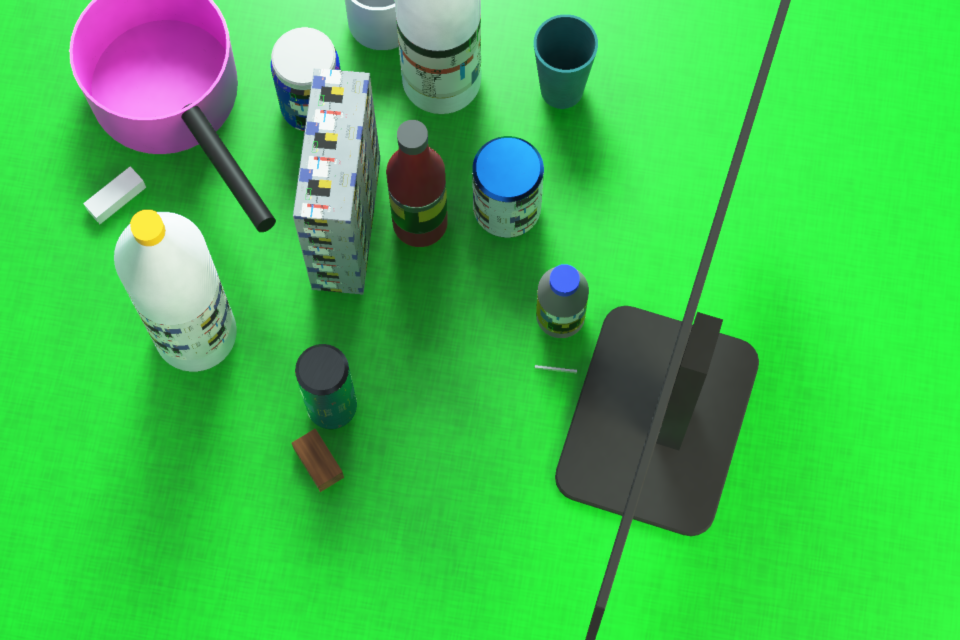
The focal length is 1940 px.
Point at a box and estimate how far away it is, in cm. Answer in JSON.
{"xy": [338, 181], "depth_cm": 189.0}
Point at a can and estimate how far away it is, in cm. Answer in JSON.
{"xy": [326, 386], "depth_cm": 190.7}
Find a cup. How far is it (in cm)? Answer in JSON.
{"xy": [564, 52], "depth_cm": 212.4}
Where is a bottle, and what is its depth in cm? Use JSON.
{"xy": [562, 301], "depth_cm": 197.6}
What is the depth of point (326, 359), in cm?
191.6
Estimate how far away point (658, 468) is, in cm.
200.7
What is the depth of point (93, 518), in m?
2.002
